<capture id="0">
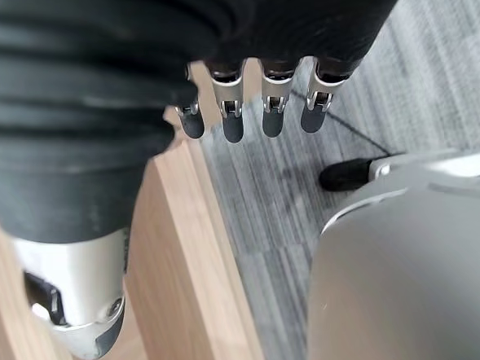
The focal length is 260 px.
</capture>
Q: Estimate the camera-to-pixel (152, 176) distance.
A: I'd say 0.676 meters.
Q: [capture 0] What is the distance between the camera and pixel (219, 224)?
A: The depth is 0.685 meters.
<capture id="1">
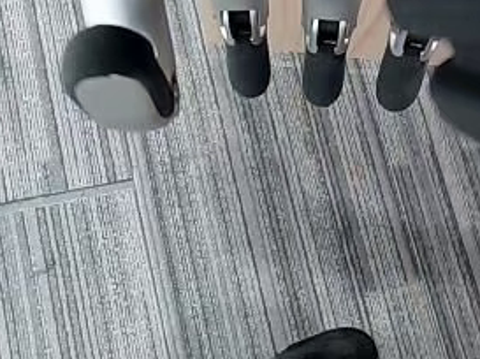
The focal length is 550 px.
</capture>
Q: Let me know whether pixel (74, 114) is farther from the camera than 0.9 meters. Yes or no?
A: no
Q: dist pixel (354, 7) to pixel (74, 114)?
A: Around 0.566 meters, point to point.
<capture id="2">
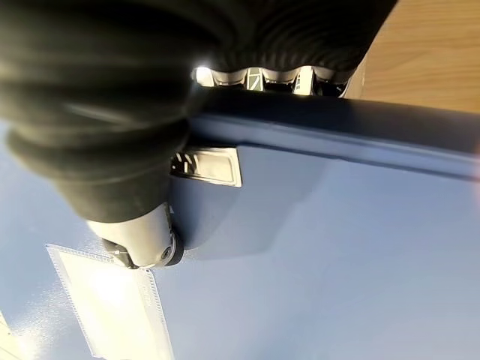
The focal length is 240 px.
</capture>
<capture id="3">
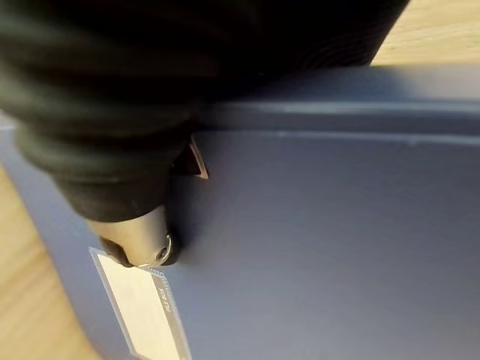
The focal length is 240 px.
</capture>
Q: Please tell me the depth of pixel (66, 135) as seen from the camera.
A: 0.060 meters, roughly.
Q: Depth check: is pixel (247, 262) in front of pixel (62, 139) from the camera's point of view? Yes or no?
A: no
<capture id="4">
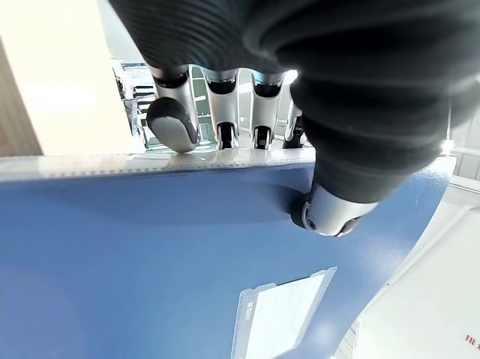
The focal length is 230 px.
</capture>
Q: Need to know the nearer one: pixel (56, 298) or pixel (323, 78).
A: pixel (323, 78)
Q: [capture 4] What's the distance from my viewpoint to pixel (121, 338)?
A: 0.140 meters.
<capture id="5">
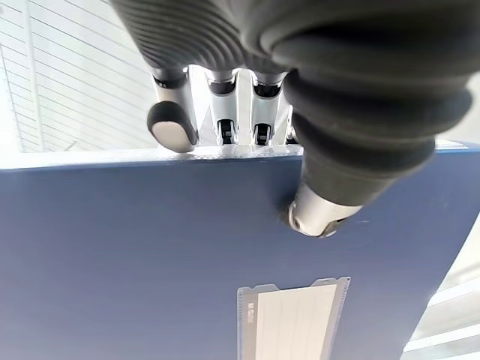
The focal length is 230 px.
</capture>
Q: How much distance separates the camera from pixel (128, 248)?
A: Pixel (128, 248) sits about 0.132 meters away.
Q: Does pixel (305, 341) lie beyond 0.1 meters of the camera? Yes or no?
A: yes
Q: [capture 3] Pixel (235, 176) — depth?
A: Roughly 0.079 meters from the viewpoint.
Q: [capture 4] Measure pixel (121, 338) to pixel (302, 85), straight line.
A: The distance is about 0.164 meters.
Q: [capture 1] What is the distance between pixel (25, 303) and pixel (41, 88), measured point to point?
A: Straight line: 0.251 meters.
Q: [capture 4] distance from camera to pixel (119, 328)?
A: Depth: 0.136 meters.
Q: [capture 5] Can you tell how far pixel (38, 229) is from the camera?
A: It's 0.116 meters away.
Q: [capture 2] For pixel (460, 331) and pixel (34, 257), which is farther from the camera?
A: Pixel (34, 257) is further away.
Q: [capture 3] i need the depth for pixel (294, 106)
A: It's 0.061 meters away.
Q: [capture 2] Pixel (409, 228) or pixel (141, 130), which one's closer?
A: Pixel (141, 130) is closest.
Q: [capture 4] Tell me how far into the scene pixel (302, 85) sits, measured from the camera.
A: I'd estimate 0.062 meters.
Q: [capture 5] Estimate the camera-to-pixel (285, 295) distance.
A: 0.177 meters, roughly.
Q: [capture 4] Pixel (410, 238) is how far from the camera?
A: Maybe 0.185 meters.
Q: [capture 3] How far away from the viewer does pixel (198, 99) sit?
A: The depth is 0.070 meters.
